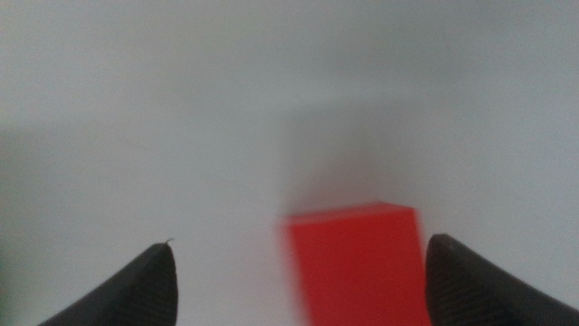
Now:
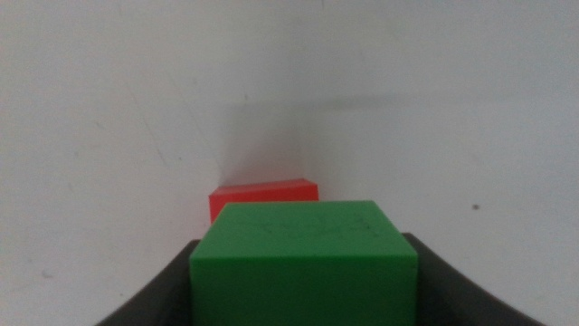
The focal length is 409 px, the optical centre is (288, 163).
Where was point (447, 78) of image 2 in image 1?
[553, 69]
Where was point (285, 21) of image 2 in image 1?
[350, 14]
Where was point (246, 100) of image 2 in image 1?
[309, 110]
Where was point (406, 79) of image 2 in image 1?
[502, 73]
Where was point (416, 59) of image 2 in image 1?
[513, 48]
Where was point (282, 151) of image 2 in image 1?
[355, 169]
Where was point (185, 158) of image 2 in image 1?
[241, 183]
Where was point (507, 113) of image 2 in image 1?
out of view
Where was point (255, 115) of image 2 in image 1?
[320, 127]
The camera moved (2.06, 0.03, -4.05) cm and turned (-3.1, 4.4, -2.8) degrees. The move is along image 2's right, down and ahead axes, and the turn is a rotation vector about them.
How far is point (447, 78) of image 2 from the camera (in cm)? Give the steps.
Match in image 1: (553, 69)
Lens distortion: small
Corrected for the turn = (553, 69) rotated by (3.1, -4.4, 2.8) degrees = (518, 62)
Shift in x = 518 − 447 = 71 px
Pixels from centre = 518 − 288 = 230 px
Depth = (focal length × move right − pixels from centre × move ahead) ÷ shift = (409 × 2.06 − 230 × (-4.05)) ÷ 71 = (842.54 − (-931.5)) ÷ 71 = 1774.04 ÷ 71 = 25.0 cm
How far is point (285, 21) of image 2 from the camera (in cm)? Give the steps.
Match in image 1: (350, 14)
Lens distortion: small
Corrected for the turn = (350, 14) rotated by (3.1, -4.4, 2.8) degrees = (327, -8)
Shift in x = 327 − 285 = 42 px
Pixels from centre = 327 − 288 = 39 px
Depth = (focal length × move right − pixels from centre × move ahead) ÷ shift = (409 × 2.06 − 39 × (-4.05)) ÷ 42 = (842.54 − (-157.95)) ÷ 42 = 1000.49 ÷ 42 = 23.8 cm
